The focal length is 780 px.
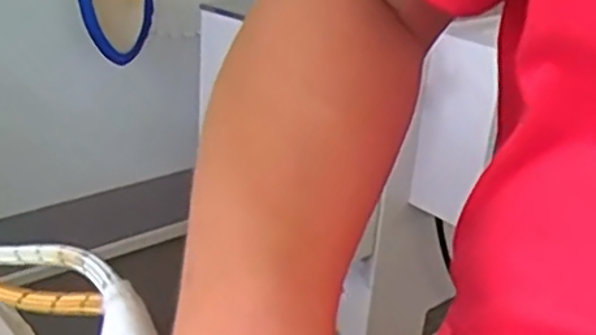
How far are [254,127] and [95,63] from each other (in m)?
1.172

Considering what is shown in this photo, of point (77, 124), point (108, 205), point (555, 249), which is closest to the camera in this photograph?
point (555, 249)

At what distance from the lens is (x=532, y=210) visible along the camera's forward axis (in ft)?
0.931

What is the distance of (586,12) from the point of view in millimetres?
232

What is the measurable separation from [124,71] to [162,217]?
38.3 centimetres

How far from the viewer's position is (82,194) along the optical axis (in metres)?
1.547

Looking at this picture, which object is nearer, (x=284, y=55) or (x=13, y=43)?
(x=284, y=55)

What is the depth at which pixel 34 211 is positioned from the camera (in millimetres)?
1480

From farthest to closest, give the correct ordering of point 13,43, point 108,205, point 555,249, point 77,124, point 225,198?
point 108,205
point 77,124
point 13,43
point 225,198
point 555,249

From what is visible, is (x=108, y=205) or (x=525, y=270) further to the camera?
(x=108, y=205)

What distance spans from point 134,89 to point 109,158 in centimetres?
15.2

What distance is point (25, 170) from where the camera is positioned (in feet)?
4.617

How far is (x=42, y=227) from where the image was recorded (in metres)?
1.496

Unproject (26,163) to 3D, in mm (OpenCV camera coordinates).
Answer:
(-501, -7, 1406)

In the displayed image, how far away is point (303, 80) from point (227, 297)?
9.2cm

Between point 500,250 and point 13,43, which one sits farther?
point 13,43

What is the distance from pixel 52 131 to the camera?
1414mm

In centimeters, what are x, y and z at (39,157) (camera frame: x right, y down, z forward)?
(-48.1, -2.0, 141.9)

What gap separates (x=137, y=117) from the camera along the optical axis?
155.5cm

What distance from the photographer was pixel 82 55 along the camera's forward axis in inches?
54.43

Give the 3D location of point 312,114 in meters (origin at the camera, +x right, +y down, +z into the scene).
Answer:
(0.006, -0.021, 0.303)

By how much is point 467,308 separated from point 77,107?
121.8cm
